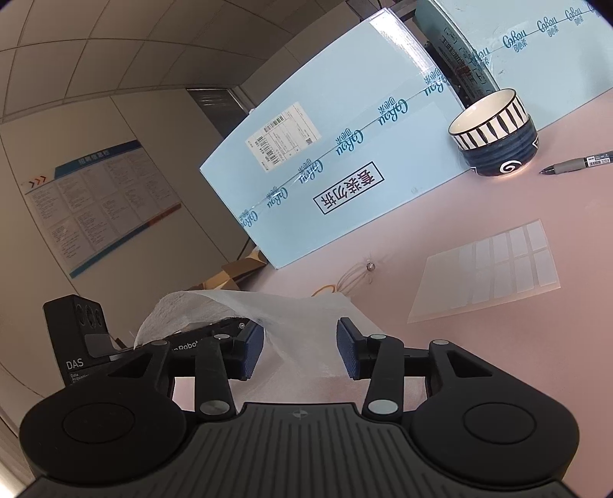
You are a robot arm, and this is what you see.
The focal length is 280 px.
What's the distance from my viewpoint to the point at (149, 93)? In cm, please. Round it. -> 245
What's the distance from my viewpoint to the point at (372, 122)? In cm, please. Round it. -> 40
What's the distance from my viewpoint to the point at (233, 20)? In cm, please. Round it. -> 222
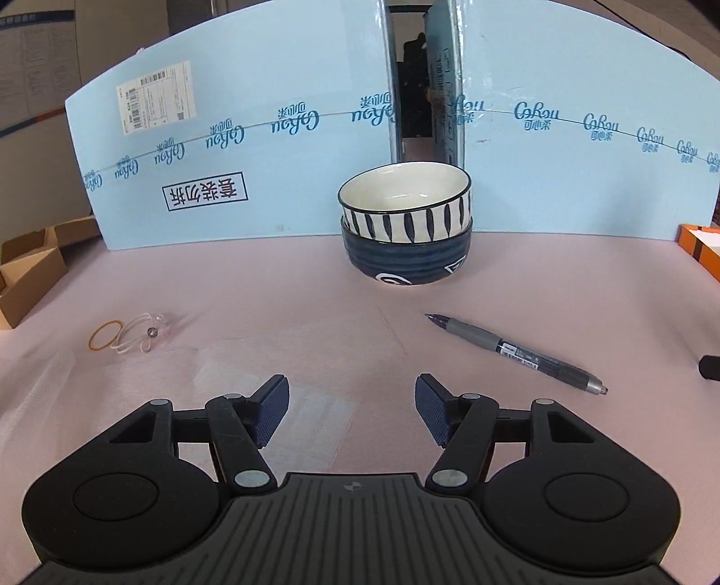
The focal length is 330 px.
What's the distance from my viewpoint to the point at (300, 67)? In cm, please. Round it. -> 28
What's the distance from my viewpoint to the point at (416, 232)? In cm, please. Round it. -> 24
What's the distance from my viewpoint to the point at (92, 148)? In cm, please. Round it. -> 35
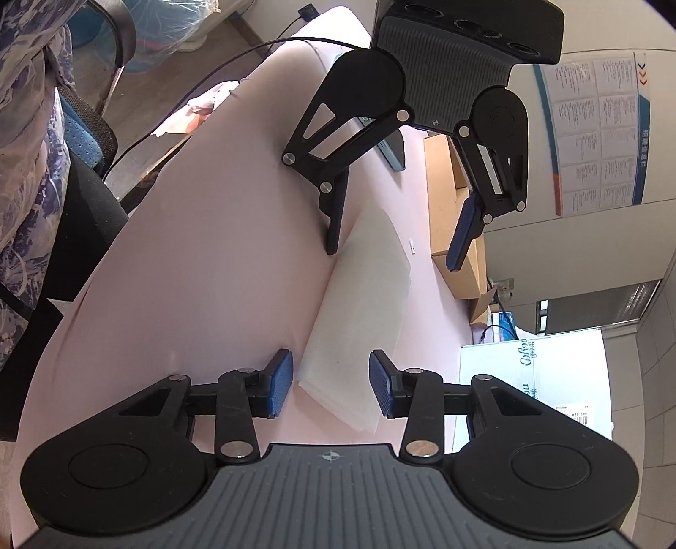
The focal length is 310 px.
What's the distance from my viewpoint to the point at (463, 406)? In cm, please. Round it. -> 9
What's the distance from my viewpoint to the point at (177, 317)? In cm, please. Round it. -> 12
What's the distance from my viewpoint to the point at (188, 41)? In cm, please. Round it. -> 89
